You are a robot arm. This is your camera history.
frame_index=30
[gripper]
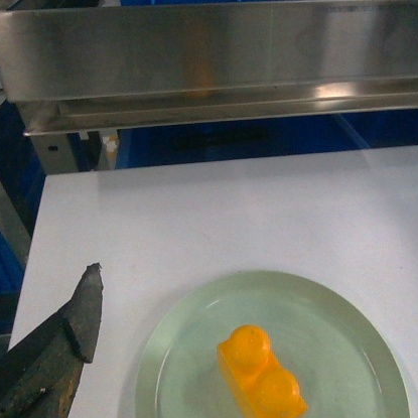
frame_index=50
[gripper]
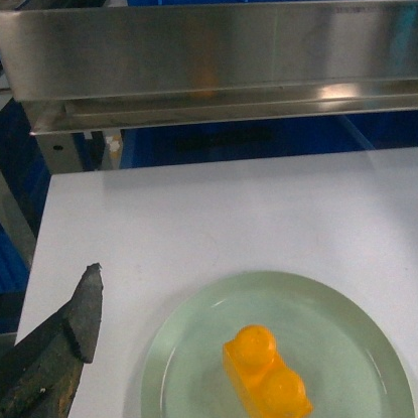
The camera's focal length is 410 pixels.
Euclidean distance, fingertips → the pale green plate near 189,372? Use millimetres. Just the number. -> 209
